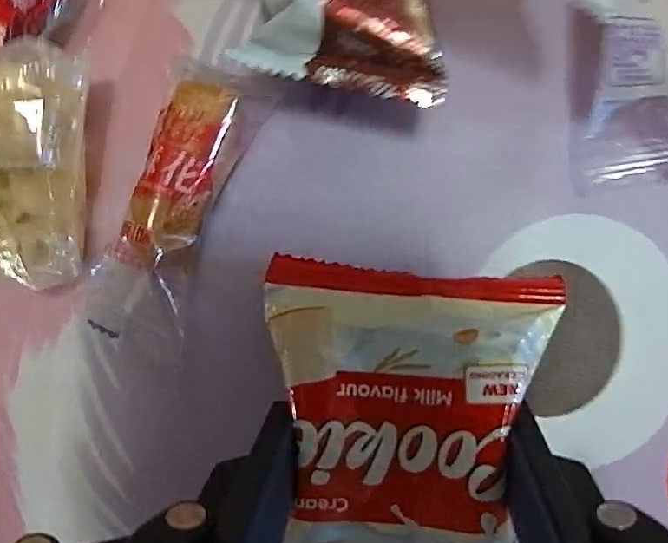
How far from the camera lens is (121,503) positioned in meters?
0.14

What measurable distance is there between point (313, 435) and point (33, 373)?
10.0 cm

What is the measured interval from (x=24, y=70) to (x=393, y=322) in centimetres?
12.0

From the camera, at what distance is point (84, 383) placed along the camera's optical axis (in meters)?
0.14

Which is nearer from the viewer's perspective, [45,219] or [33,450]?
[45,219]

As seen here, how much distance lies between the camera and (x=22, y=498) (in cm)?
14.6

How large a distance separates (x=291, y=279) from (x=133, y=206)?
0.151 ft

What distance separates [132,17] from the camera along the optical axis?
15.2 centimetres

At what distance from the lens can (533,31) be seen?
5.31 inches

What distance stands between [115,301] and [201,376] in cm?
3.4

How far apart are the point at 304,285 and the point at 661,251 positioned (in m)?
0.10

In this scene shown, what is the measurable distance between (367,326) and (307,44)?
0.220 ft

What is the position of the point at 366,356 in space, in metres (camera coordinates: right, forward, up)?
(0.007, 0.110, -0.018)

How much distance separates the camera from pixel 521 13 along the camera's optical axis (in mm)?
136

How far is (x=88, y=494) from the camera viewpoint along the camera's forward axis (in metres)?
0.14

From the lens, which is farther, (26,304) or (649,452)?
(26,304)

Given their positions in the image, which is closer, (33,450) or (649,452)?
(649,452)

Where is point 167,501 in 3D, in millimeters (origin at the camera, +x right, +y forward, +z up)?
(-50, 138, -66)

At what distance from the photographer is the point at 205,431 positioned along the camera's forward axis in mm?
138

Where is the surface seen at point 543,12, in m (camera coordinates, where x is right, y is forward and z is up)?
(0.060, 0.135, 0.077)

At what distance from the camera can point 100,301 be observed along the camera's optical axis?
0.14 meters
